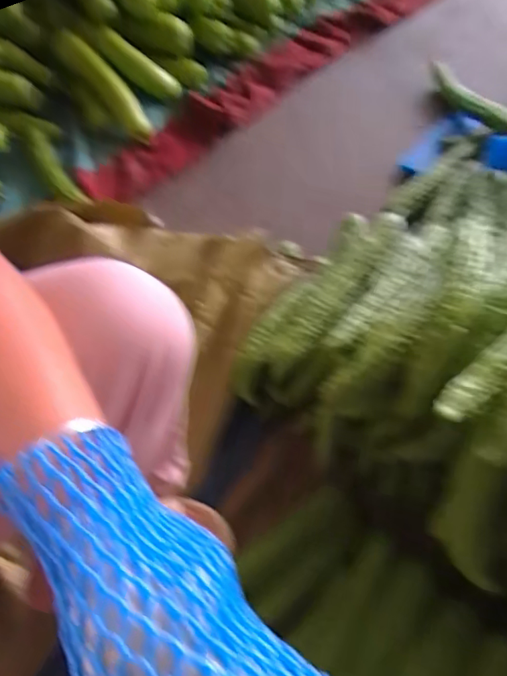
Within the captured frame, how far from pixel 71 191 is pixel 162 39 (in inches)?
15.48

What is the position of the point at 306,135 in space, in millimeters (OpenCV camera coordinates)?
(120, -454, 1165)

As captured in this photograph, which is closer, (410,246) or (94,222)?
(410,246)

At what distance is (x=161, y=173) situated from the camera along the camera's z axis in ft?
3.344

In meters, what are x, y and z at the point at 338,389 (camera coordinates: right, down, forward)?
(0.090, 0.055, 0.552)

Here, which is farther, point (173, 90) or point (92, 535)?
point (173, 90)

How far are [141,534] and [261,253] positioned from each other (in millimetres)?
647

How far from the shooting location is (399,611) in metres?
0.559

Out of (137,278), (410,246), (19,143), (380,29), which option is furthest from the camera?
(380,29)

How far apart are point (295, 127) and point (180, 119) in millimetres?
275

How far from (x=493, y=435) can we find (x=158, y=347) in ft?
0.904

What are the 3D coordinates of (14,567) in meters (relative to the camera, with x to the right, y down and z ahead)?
(-0.310, 0.297, 0.673)

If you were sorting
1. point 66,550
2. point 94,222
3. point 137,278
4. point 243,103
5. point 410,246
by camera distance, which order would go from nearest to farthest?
point 66,550 < point 137,278 < point 410,246 < point 94,222 < point 243,103

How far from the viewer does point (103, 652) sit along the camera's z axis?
244mm

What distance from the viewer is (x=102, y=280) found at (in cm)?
41.1

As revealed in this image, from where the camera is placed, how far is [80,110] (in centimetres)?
105.0

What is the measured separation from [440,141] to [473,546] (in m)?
0.815

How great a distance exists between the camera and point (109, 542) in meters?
0.263

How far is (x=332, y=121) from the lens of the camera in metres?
1.110

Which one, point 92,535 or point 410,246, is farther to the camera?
point 410,246

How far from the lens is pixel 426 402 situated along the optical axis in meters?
0.531

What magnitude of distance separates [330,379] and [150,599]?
1.122ft

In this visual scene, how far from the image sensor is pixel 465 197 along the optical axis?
921 mm
